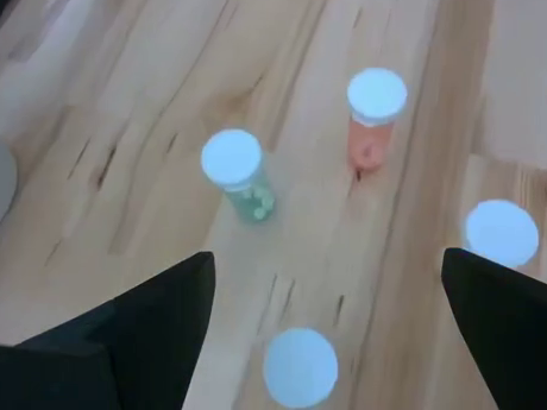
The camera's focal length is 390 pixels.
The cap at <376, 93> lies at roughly 171 millimeters from the camera.
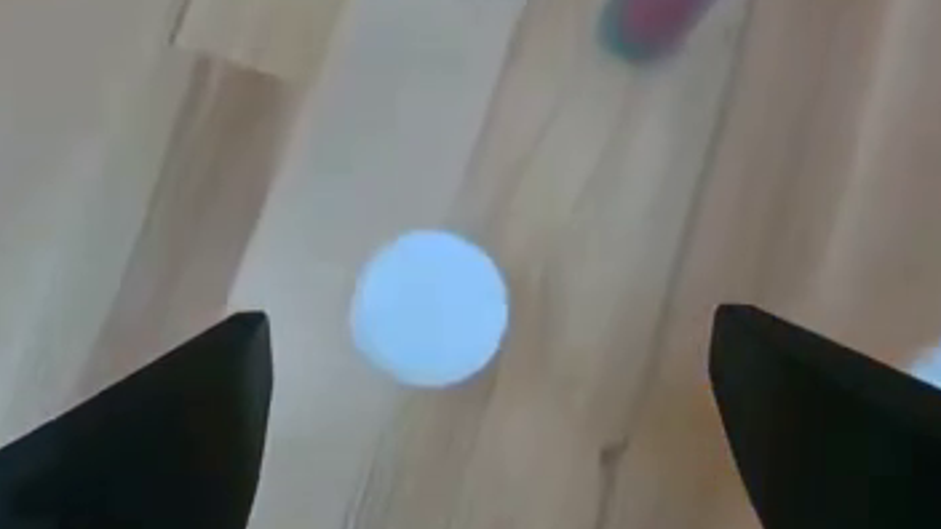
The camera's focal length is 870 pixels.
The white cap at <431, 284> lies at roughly 145 millimeters from the camera.
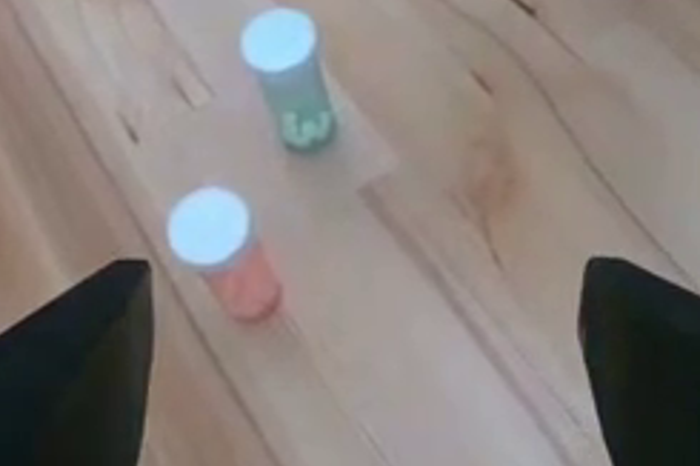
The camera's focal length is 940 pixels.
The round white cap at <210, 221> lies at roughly 291 millimeters from the camera.
